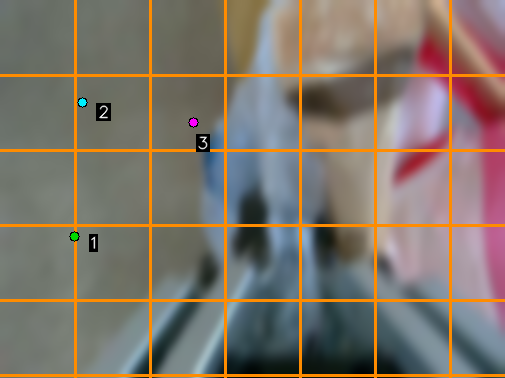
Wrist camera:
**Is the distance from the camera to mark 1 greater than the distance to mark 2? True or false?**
False

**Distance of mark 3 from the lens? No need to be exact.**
It's roughly 0.48m from the lens.

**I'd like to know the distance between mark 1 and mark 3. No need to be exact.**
I'd say 0.23m.

